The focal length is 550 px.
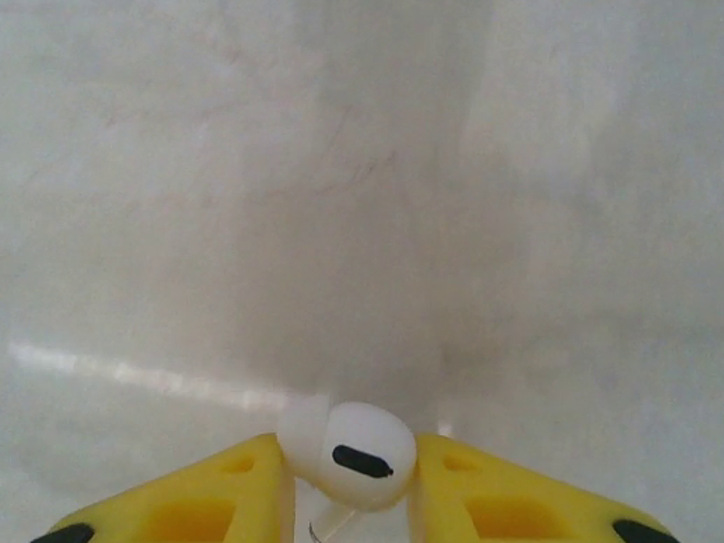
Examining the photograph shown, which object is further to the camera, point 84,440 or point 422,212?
point 84,440

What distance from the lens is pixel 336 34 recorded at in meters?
0.079

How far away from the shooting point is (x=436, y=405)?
0.105 metres

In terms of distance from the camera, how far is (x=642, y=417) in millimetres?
104

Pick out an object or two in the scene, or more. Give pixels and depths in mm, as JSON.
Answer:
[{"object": "white bud", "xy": [362, 455], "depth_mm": 81}]

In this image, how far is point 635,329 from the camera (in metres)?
0.097

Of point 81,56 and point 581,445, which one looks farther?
point 581,445

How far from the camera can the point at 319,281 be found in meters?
0.095

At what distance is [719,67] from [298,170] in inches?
2.47

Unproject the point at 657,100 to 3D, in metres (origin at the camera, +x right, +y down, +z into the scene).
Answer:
(0.043, -0.025, 0.081)

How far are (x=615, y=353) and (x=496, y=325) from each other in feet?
0.072

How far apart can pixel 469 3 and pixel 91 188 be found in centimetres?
6.6

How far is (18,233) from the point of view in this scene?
0.306 ft

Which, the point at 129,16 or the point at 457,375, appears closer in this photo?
the point at 129,16

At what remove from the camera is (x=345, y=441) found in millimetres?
82

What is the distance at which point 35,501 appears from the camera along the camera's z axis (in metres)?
0.120

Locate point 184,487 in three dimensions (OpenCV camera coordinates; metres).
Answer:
(-0.023, 0.029, 0.072)

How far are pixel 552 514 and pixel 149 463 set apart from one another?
0.082 meters
